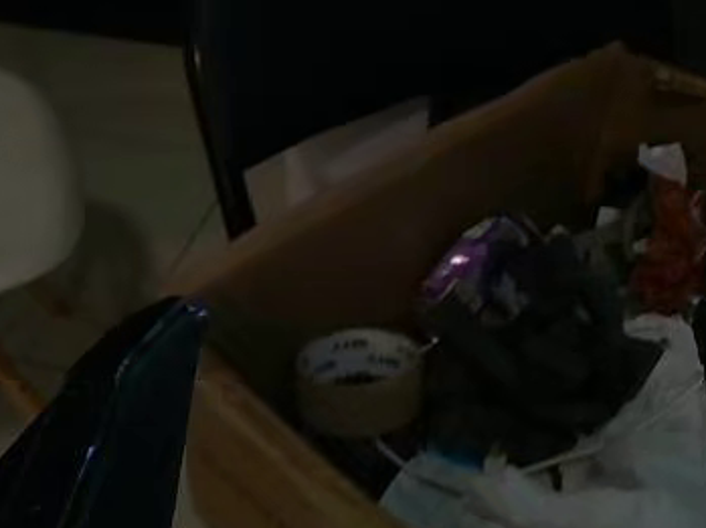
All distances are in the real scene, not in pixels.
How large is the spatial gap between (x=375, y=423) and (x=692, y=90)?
0.353 m

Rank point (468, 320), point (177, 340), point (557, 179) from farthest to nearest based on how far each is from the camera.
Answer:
point (557, 179) → point (468, 320) → point (177, 340)

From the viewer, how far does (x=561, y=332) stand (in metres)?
0.392

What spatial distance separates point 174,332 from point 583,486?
278mm

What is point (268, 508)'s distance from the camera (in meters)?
0.410

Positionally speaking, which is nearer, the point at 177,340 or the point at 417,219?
the point at 177,340

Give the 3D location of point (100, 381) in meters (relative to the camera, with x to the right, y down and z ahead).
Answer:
(-0.026, 0.012, 0.086)

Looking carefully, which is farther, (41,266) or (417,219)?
(41,266)

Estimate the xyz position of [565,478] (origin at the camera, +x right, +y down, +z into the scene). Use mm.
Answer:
(99, 98, 381)

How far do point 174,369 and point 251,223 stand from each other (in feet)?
1.445

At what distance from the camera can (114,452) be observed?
0.081m

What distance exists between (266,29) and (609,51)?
11.00 inches

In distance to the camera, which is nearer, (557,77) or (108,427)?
(108,427)

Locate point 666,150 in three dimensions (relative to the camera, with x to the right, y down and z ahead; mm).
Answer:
(205, -75, 521)

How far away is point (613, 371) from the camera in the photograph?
38.2cm

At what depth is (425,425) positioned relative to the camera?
1.569 ft

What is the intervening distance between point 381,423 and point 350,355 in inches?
1.76

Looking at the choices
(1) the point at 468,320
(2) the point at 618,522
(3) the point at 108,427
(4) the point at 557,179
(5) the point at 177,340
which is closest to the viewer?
(3) the point at 108,427

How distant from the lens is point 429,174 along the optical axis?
51.2cm

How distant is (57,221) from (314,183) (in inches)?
9.65

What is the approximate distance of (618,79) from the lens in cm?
63.3

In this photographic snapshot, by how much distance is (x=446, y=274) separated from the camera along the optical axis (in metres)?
0.552

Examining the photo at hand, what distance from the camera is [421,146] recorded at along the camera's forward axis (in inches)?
20.04
